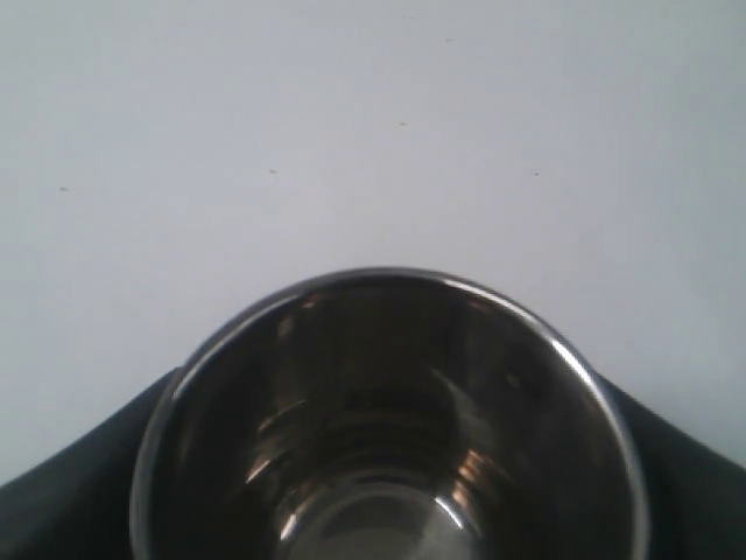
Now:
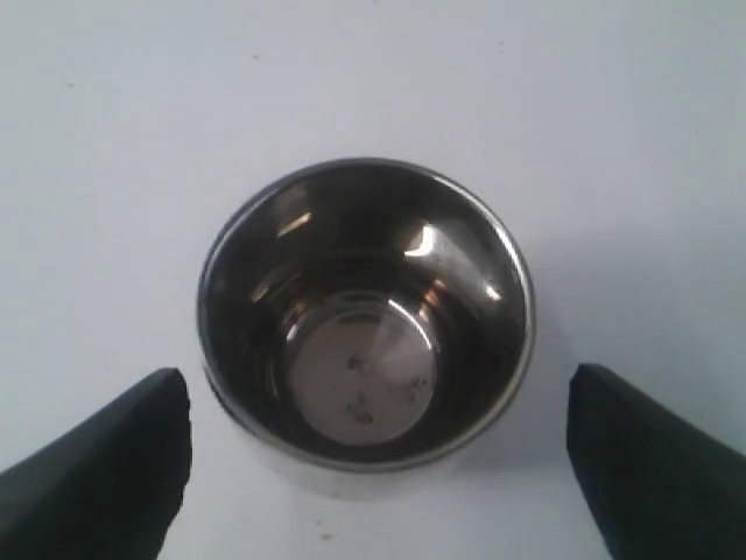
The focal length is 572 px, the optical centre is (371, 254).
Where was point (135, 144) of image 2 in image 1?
[126, 264]
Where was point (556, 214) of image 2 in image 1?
[613, 376]
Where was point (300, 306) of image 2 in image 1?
[300, 489]
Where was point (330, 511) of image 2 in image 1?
out of view
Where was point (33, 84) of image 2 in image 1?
[23, 193]
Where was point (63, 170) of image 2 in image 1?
[36, 289]
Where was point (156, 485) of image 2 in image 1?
on the gripper
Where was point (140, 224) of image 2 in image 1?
[115, 359]
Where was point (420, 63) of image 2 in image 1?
[450, 197]
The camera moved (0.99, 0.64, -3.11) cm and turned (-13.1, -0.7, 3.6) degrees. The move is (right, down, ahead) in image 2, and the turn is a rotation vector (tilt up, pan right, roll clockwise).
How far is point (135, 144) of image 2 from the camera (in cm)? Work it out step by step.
Same point in image 1: (126, 264)
Lens distortion: small
With the camera's turn undone = (126, 264) rotated by (13.1, 0.7, -3.6) degrees = (127, 147)
Shift in x = 127 - 135 = -8 px, too small to triangulate
Estimated depth ≈ 22.1 cm
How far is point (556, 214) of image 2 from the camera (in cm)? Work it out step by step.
Same point in image 1: (613, 376)
Lens distortion: small
With the camera's turn undone = (613, 376) rotated by (13.1, 0.7, -3.6) degrees = (620, 228)
Shift in x = 620 - 556 = 64 px
Pixels from centre = 620 - 371 = 249 px
Depth = (focal length · move right - pixels from centre · move ahead) / shift = (572 · 0.99 - 249 · (-3.11)) / 64 = (566.28 - (-774.39)) / 64 = 1340.67 / 64 = 20.9 cm
